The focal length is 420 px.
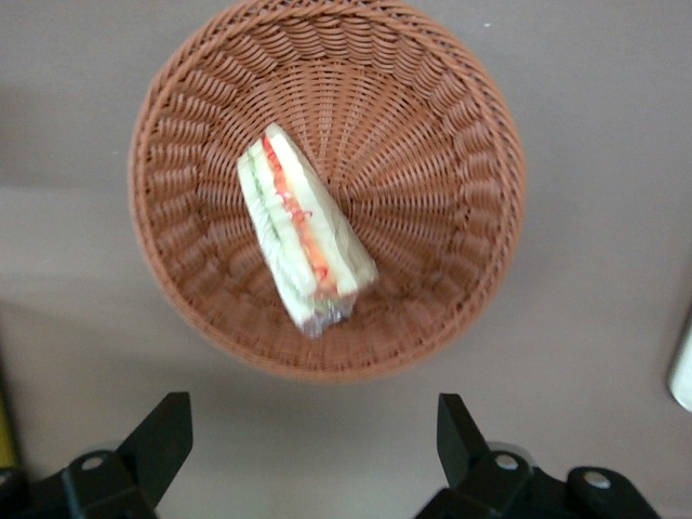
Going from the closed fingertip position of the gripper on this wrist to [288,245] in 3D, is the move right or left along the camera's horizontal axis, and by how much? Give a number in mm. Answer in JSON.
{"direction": "left", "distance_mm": 28}

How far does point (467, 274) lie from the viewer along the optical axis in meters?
0.339

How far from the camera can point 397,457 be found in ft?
1.480

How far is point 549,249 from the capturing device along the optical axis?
1.221 ft

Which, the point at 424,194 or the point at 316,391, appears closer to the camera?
the point at 424,194

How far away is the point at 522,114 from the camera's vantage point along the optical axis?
13.25 inches

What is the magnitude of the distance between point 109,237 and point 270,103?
0.636 ft

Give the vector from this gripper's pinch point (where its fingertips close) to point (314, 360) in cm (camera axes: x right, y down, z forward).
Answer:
(-1.8, 3.1, 20.3)

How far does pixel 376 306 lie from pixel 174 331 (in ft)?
0.657

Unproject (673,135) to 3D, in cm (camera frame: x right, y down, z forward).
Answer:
(26.3, -10.5, 33.9)

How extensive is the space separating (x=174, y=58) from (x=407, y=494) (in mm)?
475

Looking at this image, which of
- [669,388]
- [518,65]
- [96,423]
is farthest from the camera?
[96,423]

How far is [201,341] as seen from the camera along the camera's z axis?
0.412 metres

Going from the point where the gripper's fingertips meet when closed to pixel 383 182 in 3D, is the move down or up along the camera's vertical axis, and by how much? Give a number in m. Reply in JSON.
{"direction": "up", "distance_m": 0.121}

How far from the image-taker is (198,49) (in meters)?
0.282

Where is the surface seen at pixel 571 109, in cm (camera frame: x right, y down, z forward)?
(17.9, -12.5, 33.5)

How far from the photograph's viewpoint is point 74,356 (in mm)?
422

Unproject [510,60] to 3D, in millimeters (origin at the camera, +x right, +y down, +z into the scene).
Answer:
(126, -160, 324)

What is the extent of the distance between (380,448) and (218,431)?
173 mm

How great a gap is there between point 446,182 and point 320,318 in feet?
0.532

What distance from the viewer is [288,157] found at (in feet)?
0.976

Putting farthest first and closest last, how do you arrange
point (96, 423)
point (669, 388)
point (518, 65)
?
point (96, 423) → point (669, 388) → point (518, 65)

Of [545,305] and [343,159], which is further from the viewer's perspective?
[545,305]

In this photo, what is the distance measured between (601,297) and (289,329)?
289mm

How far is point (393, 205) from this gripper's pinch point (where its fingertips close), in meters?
0.220

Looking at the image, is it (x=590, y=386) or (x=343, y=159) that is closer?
(x=343, y=159)

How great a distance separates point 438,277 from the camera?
36.2 centimetres
